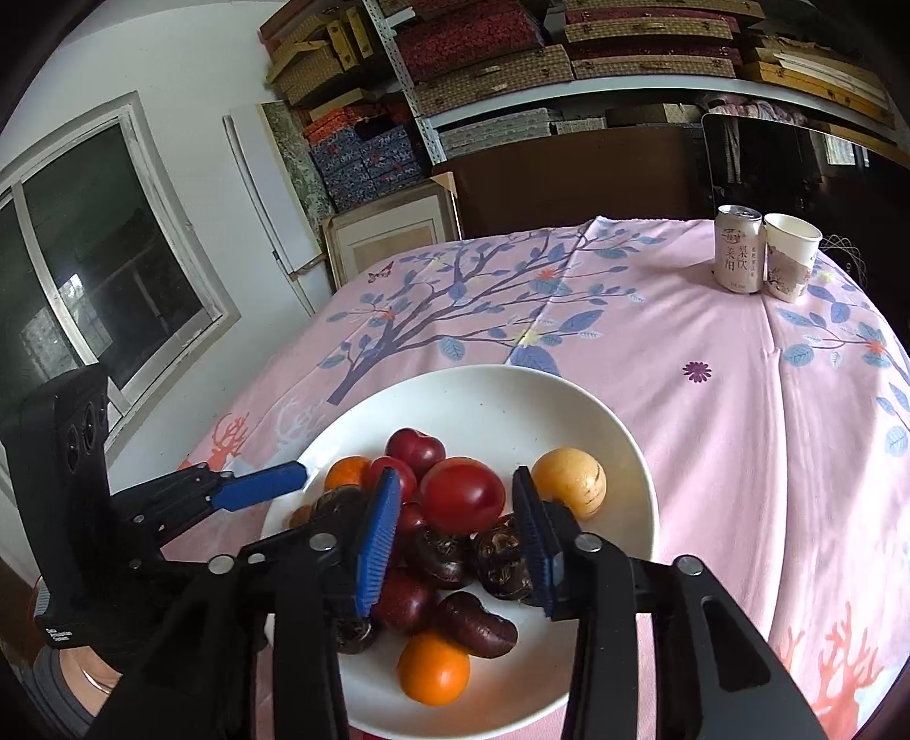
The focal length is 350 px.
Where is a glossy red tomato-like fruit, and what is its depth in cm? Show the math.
Location: (462, 497)
Edge pixels: (424, 511), (500, 480)
Span in pixels = sqrt((500 - 424)^2 + (511 - 480)^2) = 82 px
Physical span ≈ 3.9 cm
Depth = focal length * physical span / span in pixels = 350 * 3.9 / 82 = 16.6 cm
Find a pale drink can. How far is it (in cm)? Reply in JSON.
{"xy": [737, 227], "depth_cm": 24.7}
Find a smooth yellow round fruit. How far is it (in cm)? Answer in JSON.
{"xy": [570, 476], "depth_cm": 16.9}
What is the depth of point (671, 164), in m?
0.738
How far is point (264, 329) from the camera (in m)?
1.281
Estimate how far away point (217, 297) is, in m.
1.139
